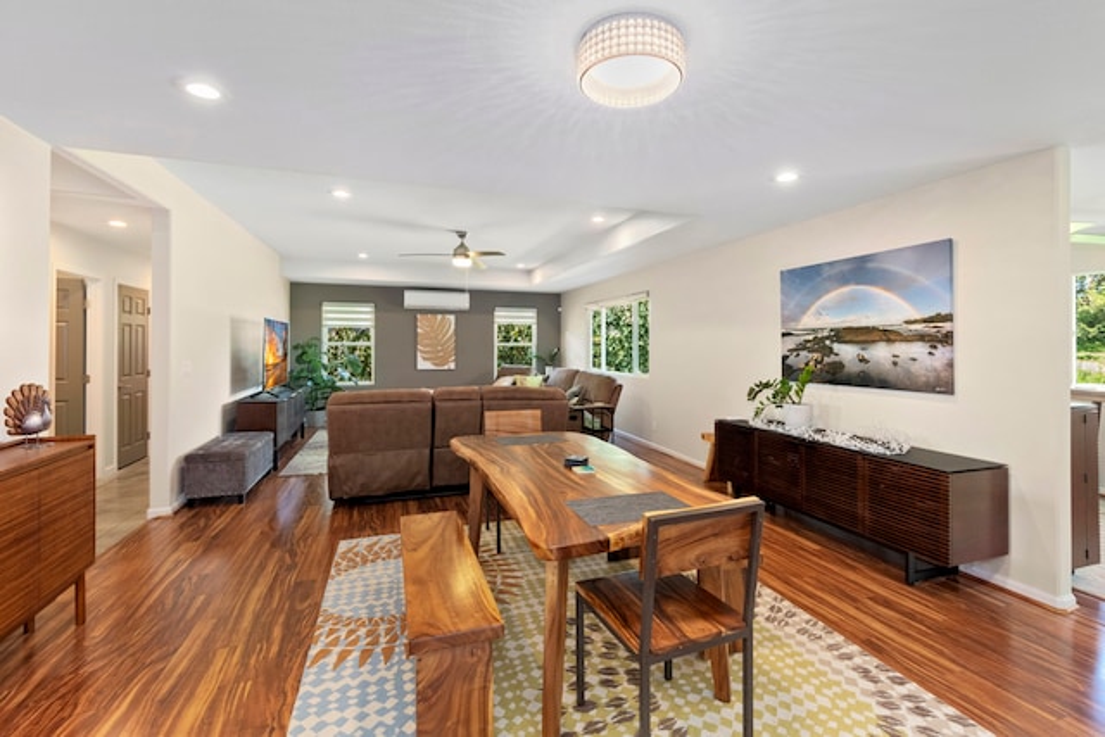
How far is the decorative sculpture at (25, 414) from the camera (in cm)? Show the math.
Edges: (28, 382), (28, 438)
Real size ≈ 23.6 cm
Size in the image = 438 - 382 = 56 px
Focal length ≈ 500 px
Depth = focal length × real size / size in the image = 500 × 23.6 / 56 = 210.7 cm
